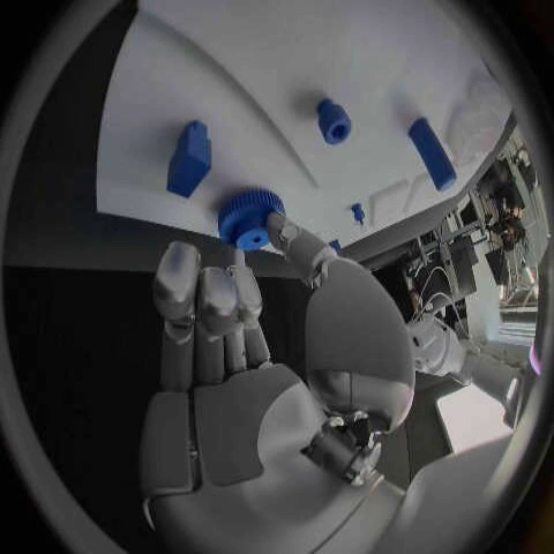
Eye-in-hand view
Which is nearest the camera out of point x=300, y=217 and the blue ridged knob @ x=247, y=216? The blue ridged knob @ x=247, y=216
